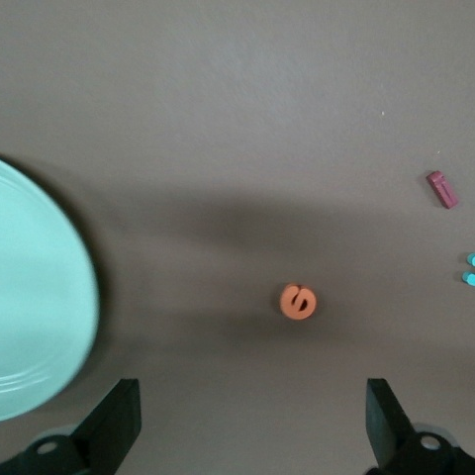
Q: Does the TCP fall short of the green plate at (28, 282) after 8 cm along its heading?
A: Yes
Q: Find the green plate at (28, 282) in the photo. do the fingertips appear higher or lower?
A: Lower
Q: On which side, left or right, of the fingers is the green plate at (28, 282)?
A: Left
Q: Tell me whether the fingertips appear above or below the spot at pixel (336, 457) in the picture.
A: Above
